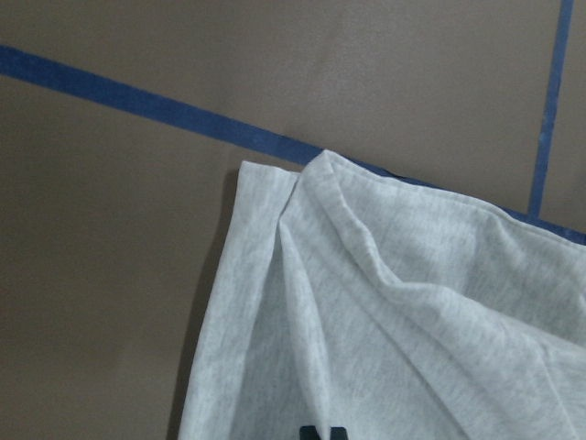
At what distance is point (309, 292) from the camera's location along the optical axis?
0.606 ft

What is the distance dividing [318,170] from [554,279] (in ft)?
0.484

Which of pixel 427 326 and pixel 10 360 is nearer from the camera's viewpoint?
pixel 10 360

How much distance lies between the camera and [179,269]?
0.552 ft

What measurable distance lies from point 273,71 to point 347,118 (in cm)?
4.0

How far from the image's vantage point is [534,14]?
0.785 feet

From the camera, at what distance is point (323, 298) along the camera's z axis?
18.9 cm

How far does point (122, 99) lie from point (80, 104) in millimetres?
15

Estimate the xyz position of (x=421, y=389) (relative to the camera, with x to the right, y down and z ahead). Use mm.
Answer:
(61, 80, 203)

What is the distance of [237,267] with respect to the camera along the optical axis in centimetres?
17.5

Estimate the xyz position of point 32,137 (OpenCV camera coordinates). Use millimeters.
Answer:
(-91, -30, 149)

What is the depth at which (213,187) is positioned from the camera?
17.3 centimetres

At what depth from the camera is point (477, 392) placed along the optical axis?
20.6cm

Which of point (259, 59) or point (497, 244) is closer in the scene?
point (259, 59)

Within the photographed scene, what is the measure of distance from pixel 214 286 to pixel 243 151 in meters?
0.057

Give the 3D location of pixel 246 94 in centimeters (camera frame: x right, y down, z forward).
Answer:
(-1.9, -5.3, 17.7)

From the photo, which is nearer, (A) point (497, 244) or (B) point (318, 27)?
(B) point (318, 27)

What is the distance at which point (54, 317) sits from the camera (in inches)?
6.01

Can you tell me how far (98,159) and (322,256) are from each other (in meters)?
0.099

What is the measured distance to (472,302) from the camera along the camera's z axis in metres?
0.209

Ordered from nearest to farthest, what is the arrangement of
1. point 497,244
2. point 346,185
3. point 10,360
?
point 10,360, point 346,185, point 497,244

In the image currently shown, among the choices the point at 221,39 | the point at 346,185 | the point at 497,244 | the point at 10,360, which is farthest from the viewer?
the point at 497,244

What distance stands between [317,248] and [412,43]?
112 millimetres
